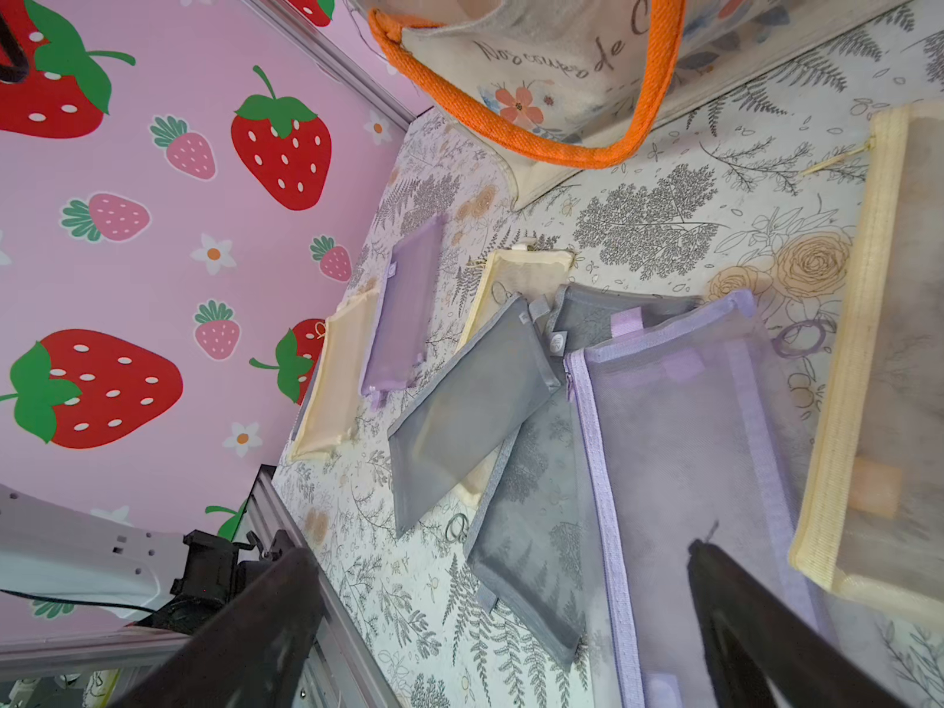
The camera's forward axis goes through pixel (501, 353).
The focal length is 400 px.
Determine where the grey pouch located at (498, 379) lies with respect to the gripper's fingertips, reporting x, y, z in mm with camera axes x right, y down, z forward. [-4, -22, 280]
